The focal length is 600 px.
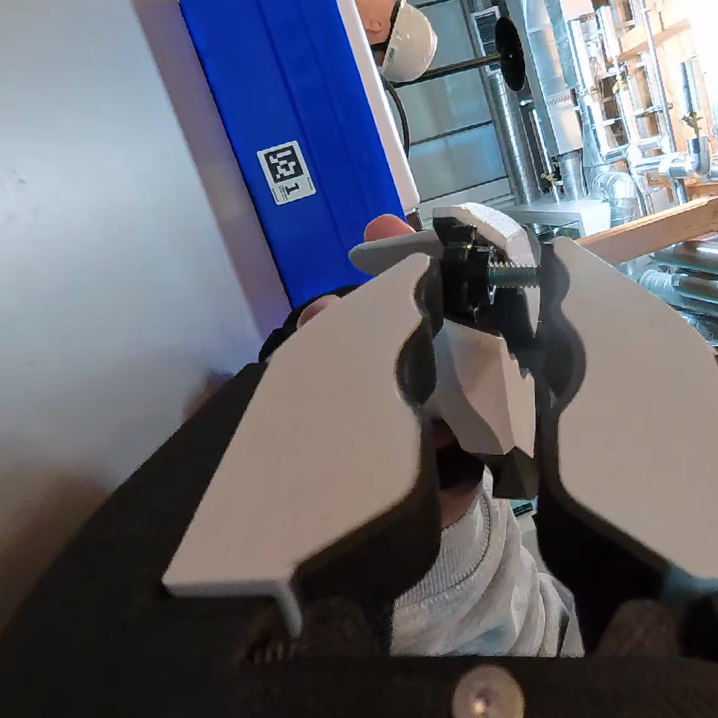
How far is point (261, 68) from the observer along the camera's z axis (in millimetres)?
433

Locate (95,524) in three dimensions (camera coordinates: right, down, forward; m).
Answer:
(-0.028, 0.018, 0.081)

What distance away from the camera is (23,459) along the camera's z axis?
0.416 feet

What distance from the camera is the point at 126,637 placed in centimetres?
6.9

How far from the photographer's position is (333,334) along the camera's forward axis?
10.3 centimetres

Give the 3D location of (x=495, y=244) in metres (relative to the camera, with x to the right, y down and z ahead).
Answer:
(0.038, -0.032, 0.154)

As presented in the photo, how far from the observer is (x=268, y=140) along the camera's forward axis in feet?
1.469

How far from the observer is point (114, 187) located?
209 mm

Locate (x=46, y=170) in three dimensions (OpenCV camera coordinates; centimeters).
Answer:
(-7.4, -4.9, 16.9)

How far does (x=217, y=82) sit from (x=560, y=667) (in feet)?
1.517

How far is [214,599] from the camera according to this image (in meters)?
0.070

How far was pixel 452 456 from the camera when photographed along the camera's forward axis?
0.757 feet

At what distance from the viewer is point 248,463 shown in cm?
8.4
